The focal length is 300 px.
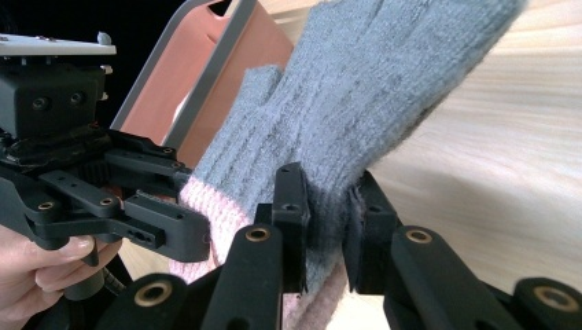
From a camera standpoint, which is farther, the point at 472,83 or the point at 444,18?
the point at 472,83

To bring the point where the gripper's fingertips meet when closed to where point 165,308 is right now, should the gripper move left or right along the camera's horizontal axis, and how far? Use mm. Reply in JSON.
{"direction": "left", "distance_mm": 30}

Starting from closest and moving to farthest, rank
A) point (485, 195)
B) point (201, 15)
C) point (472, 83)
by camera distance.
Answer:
point (485, 195)
point (472, 83)
point (201, 15)

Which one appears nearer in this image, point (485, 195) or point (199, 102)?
point (485, 195)

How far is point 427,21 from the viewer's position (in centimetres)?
8.4

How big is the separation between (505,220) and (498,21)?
0.425ft

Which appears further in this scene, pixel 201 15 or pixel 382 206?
pixel 201 15

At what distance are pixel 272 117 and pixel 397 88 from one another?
0.064 meters

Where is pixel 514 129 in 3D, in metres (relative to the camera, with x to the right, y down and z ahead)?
(0.134, -0.021, 0.176)

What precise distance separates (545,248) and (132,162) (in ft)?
0.747

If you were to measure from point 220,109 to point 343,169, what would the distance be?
232 mm

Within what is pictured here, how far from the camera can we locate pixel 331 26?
11.8 centimetres

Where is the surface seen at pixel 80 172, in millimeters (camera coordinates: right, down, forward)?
(-119, 4, 168)

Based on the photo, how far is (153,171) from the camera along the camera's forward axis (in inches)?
6.92

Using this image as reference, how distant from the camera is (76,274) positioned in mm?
184

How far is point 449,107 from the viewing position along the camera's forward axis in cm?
20.6

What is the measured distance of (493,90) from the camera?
19.2cm

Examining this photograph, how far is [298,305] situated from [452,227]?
0.424 feet

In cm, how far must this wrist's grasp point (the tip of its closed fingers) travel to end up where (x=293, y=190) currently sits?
2.9

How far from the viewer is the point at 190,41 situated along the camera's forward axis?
17.19 inches

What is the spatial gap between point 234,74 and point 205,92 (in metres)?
0.038

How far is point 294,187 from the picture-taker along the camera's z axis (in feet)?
0.284

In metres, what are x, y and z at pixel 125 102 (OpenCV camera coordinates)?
(-0.225, -0.087, 0.405)

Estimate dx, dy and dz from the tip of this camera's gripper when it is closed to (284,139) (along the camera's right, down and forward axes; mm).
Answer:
(-11, -19, 9)

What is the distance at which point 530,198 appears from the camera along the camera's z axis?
159 millimetres

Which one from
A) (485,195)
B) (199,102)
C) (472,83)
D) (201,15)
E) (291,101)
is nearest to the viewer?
(291,101)

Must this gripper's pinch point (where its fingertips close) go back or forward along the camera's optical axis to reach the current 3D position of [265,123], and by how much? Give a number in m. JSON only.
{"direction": "forward", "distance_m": 0.027}
